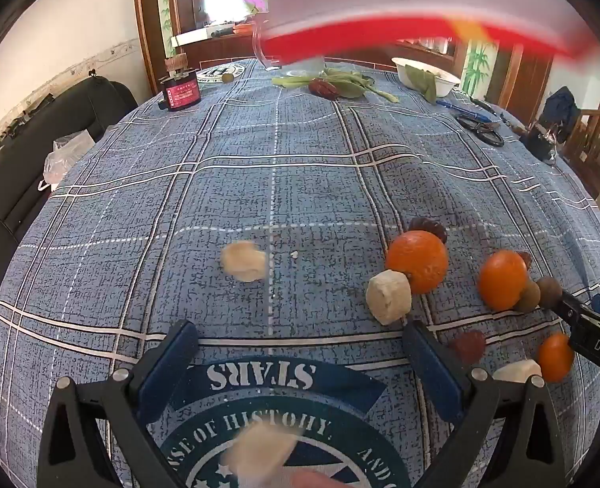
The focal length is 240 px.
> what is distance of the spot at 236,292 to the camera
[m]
0.123 m
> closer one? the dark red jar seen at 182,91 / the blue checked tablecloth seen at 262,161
the blue checked tablecloth
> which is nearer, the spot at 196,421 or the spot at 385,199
the spot at 196,421
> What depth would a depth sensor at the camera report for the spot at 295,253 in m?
0.138 m
